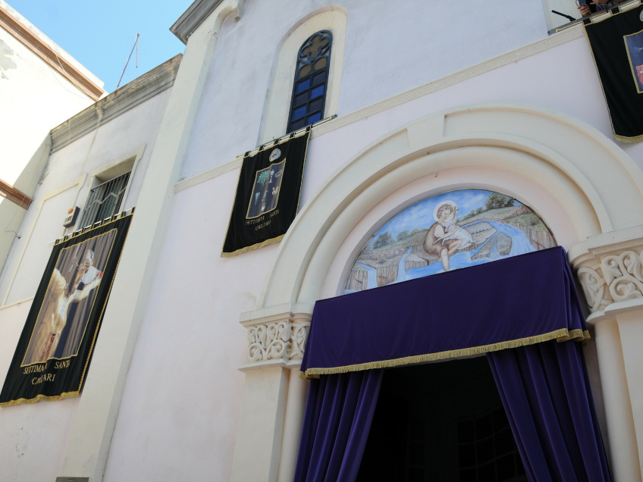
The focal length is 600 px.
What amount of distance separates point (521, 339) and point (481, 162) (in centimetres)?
205

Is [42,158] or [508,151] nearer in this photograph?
[508,151]

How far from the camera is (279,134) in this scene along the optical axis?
348 inches

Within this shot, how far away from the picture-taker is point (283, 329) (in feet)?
20.2

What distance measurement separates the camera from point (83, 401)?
25.4 ft

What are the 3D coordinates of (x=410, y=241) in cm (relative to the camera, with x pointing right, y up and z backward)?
(92, 0, -613)

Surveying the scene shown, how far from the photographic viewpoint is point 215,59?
418 inches

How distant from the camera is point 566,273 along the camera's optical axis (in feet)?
15.3

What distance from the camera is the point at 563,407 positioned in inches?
173

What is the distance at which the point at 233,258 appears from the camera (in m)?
7.53

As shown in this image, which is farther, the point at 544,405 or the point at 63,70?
the point at 63,70

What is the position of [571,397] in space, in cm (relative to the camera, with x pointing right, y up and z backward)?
(182, -114, -434)

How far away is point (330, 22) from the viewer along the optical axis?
30.8 ft

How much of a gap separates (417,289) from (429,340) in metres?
0.54

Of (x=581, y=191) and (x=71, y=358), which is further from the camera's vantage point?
(x=71, y=358)

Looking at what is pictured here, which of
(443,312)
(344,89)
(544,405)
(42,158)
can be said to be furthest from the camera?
(42,158)

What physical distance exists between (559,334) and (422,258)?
176 centimetres

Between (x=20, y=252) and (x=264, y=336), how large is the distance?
7901 millimetres

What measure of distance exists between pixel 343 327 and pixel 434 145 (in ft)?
6.99

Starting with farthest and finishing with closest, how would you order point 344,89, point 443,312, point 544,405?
point 344,89, point 443,312, point 544,405

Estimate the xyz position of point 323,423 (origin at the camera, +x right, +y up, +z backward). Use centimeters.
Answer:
(2, -170, -558)

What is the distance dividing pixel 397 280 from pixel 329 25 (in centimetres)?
514

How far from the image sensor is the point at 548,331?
4.49 metres
